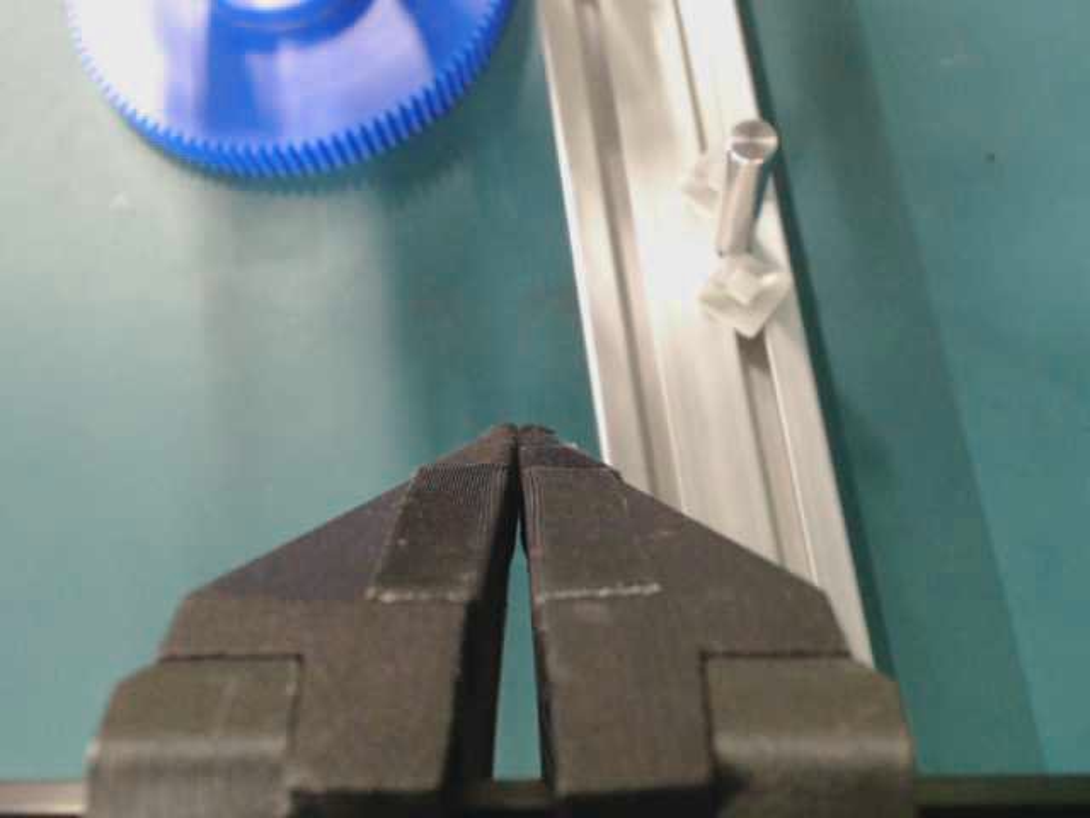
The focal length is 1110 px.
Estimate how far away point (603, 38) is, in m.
0.348
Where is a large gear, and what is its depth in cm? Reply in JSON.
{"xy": [240, 86], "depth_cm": 35.4}
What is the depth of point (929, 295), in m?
0.325
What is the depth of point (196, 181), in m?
0.361
